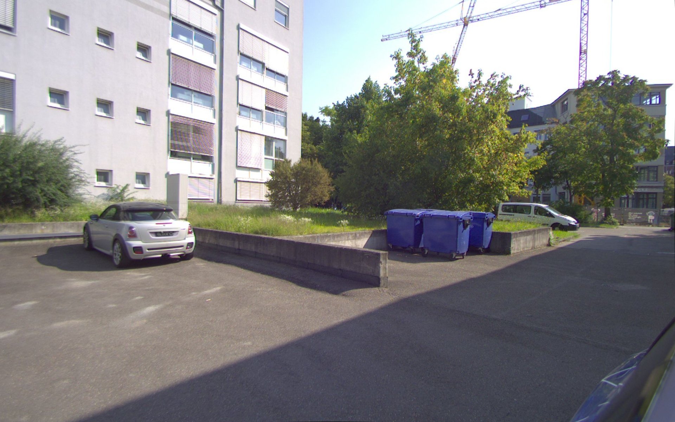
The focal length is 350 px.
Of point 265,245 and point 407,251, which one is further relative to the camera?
point 407,251

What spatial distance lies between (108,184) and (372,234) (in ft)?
42.4

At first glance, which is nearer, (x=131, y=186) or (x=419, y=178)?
(x=419, y=178)

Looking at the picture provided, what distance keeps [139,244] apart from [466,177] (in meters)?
12.2

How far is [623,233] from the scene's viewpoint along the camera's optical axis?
69.2ft

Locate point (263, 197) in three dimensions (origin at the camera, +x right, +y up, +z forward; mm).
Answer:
(-4657, 632, 23509)

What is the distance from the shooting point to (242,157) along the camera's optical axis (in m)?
22.0

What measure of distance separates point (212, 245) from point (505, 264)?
7983mm

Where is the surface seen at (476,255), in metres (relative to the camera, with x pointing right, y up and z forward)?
(4.34, -1.42, 10.57)

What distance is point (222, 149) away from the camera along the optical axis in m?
20.9

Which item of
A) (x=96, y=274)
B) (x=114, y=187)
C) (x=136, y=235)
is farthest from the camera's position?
(x=114, y=187)

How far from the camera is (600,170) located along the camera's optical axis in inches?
1369

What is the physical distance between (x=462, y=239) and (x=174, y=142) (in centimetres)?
1545

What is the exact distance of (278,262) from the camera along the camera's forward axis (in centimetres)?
766

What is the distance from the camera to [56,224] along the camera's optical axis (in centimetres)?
1012

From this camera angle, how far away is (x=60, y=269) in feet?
23.7

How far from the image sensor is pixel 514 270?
27.2 feet

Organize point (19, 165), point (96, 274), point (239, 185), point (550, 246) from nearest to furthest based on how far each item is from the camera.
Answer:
point (96, 274), point (19, 165), point (550, 246), point (239, 185)

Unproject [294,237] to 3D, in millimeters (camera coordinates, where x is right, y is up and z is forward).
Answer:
(-934, -719, 8496)

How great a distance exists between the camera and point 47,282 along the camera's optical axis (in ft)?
20.4

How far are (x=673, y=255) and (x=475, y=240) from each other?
24.6 feet

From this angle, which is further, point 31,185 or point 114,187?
point 114,187

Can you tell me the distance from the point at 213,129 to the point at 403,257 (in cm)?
1505
